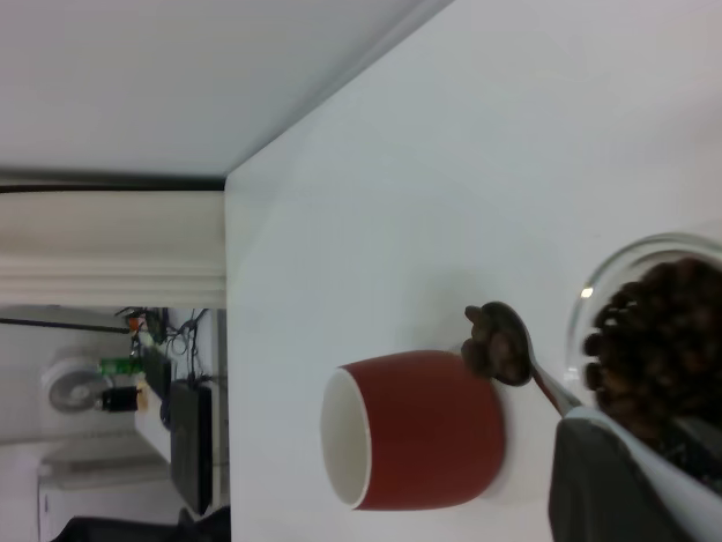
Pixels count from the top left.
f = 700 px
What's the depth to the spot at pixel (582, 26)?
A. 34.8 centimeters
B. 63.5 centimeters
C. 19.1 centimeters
A
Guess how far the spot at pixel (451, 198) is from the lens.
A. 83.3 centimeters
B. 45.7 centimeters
B
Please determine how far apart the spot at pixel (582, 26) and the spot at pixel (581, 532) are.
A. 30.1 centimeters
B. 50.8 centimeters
A
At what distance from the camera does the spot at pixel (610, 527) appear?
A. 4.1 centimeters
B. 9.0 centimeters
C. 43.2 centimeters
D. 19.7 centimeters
B
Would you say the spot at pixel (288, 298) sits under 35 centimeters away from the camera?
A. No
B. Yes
A
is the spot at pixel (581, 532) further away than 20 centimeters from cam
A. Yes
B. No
B
